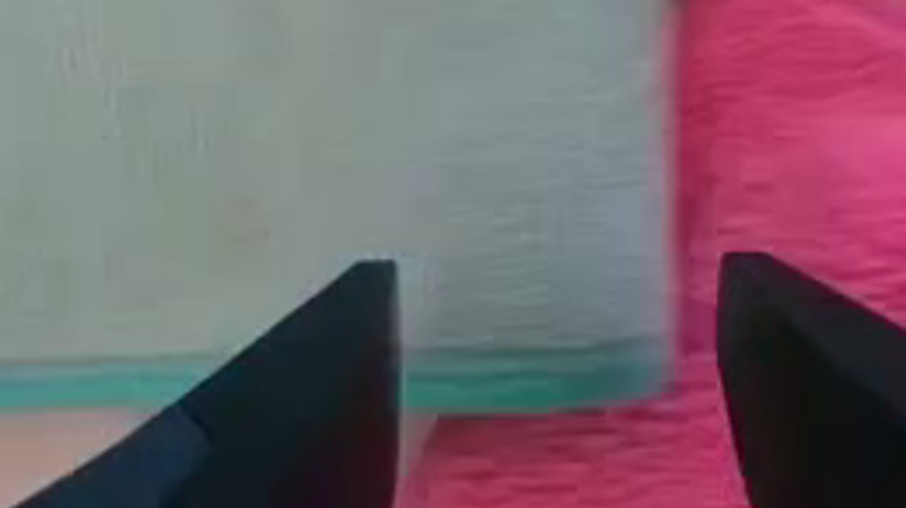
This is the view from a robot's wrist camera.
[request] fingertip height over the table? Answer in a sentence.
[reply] I'd estimate 3.4 cm.
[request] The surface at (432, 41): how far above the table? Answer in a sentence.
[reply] It's 0.0 cm up.
